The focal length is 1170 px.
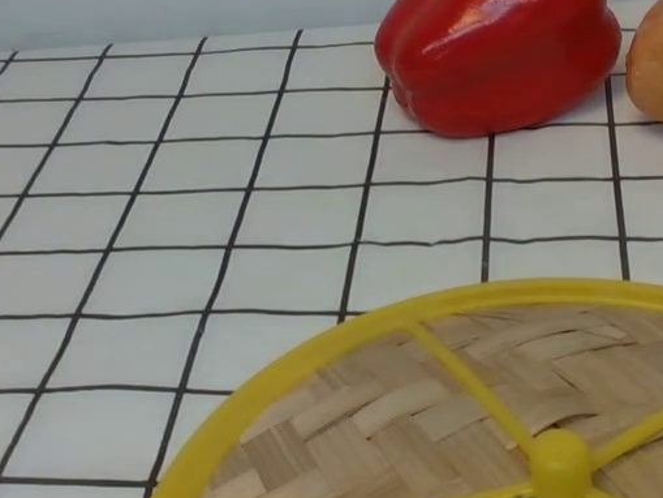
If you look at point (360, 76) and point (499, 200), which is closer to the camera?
point (499, 200)

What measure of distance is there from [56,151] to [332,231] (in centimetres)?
14.0

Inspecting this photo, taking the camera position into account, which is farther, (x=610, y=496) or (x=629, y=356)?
(x=629, y=356)

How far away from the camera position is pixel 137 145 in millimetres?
497

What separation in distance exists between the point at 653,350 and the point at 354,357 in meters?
0.086

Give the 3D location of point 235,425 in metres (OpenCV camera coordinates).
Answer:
(-0.027, 0.050, 0.331)

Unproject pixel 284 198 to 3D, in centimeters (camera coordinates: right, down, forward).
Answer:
(-1.8, -1.9, 45.1)

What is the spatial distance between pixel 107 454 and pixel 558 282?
0.148 meters

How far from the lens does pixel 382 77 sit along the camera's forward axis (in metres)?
0.524

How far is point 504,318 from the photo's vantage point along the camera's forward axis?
0.353 m

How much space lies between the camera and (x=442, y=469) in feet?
0.994

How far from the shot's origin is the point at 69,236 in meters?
0.445

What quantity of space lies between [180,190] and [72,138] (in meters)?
0.071

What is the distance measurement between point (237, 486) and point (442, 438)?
56mm

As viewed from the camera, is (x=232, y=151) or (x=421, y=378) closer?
(x=421, y=378)

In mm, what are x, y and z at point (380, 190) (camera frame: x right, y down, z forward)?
(19, -22, 449)

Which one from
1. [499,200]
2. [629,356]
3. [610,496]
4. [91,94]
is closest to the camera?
[610,496]

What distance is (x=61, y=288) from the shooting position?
419mm

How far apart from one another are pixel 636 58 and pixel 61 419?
24.8 cm

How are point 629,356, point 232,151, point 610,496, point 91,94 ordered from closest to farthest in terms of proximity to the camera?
point 610,496 < point 629,356 < point 232,151 < point 91,94

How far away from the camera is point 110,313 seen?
40.4cm

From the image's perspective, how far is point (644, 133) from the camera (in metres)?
0.460

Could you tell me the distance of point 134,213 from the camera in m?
0.454
